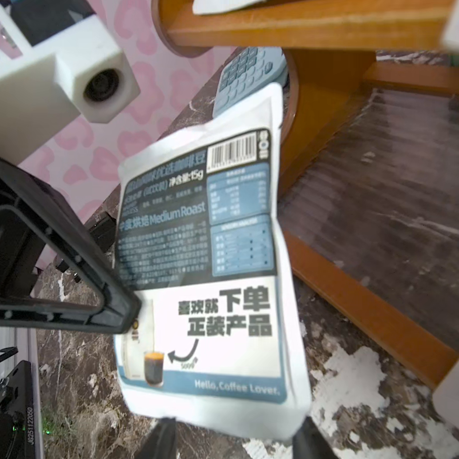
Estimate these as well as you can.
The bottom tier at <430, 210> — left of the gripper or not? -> no
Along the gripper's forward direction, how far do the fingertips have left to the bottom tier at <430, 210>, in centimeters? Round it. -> 14 centimeters
